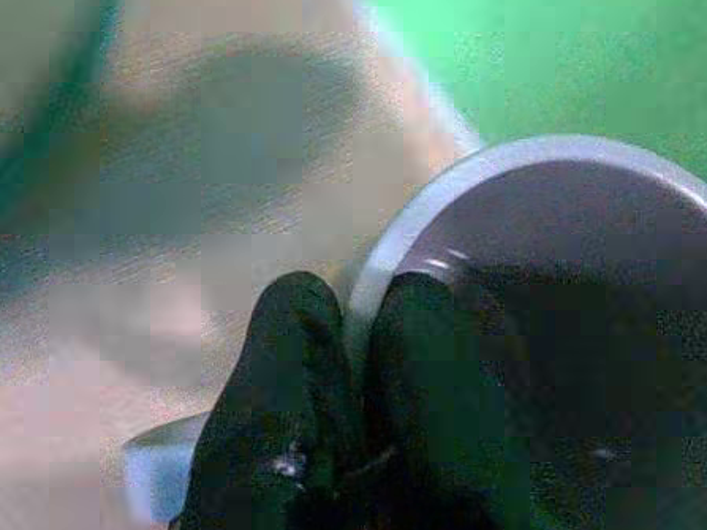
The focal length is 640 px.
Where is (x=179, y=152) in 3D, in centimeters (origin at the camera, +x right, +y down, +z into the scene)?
(-5.0, -3.2, 18.0)

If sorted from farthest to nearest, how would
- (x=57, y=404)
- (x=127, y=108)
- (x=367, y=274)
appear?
(x=127, y=108)
(x=57, y=404)
(x=367, y=274)

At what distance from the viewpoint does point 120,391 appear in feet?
0.501

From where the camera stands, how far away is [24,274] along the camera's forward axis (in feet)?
0.509

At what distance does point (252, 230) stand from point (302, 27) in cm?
7.3

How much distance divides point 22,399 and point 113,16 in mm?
112

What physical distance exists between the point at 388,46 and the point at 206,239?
8.7 cm

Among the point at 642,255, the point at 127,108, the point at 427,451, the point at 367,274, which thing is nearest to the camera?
the point at 427,451

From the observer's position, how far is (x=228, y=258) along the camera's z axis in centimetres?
17.4

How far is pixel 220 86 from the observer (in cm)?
19.1

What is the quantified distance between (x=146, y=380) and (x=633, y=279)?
0.111 m

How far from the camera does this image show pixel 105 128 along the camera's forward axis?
0.572 feet

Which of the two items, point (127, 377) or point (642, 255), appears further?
point (127, 377)

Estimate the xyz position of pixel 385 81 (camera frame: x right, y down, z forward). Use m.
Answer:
(0.010, -0.059, 0.208)

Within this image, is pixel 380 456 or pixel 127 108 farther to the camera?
pixel 127 108

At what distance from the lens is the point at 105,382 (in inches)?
6.00

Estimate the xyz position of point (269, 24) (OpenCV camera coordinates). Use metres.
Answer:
(-0.027, -0.077, 0.202)

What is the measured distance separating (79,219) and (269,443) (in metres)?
0.126

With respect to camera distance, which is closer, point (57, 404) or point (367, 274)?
point (367, 274)

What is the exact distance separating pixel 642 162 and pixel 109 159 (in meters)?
0.132

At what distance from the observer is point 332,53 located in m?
0.205

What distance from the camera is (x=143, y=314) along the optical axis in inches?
6.35

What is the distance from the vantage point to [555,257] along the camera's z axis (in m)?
0.138
